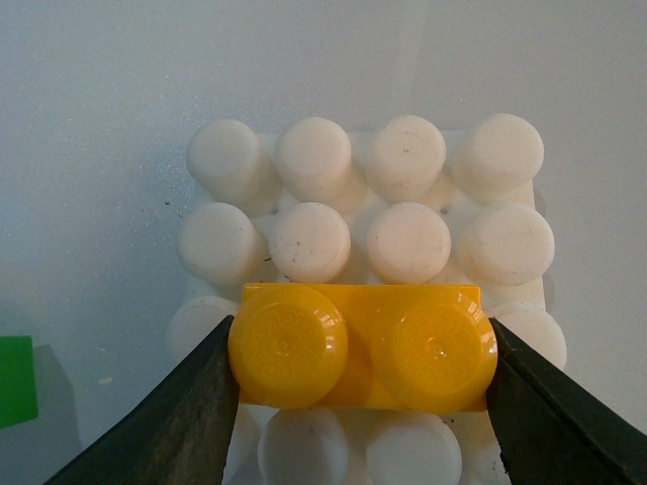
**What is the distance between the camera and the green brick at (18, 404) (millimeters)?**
approximately 131 millimeters

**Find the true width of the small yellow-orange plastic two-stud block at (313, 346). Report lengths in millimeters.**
approximately 27 millimeters

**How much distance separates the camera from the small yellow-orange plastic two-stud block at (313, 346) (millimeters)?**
approximately 81 millimeters

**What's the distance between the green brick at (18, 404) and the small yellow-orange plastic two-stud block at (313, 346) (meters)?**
approximately 0.114 meters

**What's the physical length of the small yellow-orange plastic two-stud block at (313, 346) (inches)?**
approximately 2.1 inches

